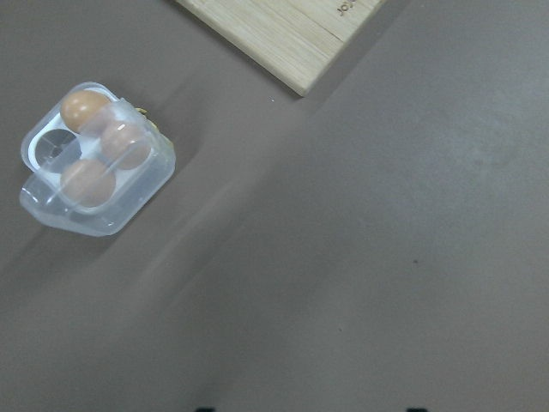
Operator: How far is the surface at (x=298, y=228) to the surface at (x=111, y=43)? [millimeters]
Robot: 277 millimetres
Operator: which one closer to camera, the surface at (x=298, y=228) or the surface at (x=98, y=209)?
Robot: The surface at (x=98, y=209)
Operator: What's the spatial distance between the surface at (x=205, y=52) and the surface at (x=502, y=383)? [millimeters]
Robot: 428 millimetres
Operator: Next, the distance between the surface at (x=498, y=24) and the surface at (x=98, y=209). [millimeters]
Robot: 424 millimetres
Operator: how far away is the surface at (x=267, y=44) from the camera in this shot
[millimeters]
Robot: 395 millimetres
